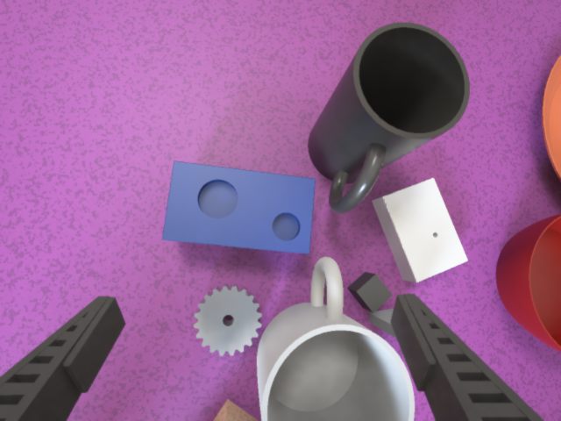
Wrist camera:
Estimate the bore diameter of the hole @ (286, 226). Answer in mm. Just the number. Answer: 19
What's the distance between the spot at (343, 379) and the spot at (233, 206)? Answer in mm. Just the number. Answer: 161
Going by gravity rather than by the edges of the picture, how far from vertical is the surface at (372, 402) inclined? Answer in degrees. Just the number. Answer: 1
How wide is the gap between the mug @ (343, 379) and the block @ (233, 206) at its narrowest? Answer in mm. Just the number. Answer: 9
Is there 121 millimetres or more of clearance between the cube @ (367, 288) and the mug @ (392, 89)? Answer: no
